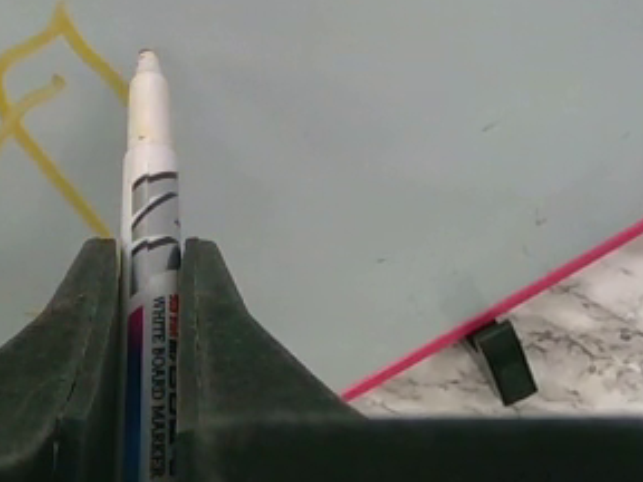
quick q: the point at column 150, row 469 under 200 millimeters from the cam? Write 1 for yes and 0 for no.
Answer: 1
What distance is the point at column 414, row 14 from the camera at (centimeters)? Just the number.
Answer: 21.4
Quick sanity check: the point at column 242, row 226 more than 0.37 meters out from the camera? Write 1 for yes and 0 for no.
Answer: 0
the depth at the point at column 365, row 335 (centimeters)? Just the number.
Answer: 29.9
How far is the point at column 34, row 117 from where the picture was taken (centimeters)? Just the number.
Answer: 19.0
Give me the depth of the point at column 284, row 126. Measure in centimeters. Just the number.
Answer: 22.2
